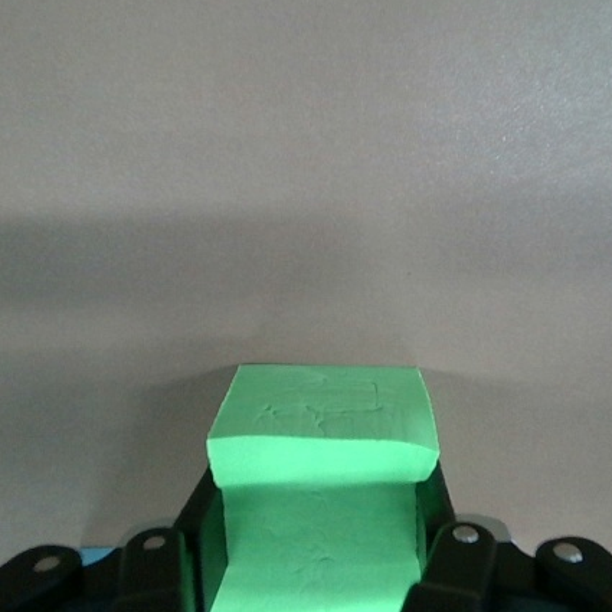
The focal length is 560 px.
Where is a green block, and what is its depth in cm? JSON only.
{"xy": [320, 450], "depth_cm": 13.4}
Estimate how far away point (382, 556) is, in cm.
14.0
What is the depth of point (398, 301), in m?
0.191
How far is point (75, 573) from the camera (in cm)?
10.5
